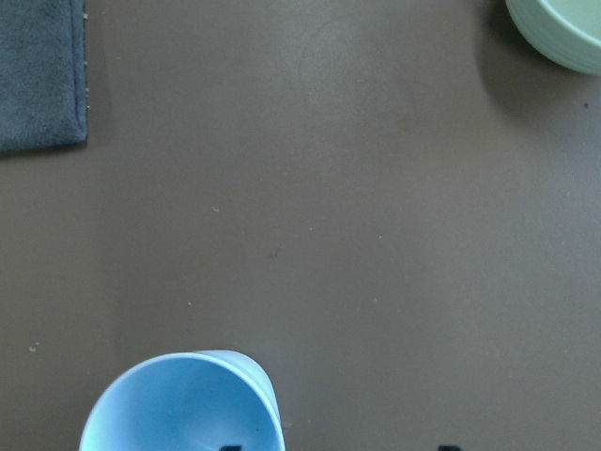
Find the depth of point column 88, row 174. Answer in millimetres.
Point column 88, row 174 sits about 262 mm away.

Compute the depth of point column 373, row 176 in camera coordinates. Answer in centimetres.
About 25.9 cm from the camera.

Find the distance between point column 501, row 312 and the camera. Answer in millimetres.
246 mm or so.

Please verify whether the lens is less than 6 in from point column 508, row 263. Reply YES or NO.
NO

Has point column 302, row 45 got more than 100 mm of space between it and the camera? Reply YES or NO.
YES

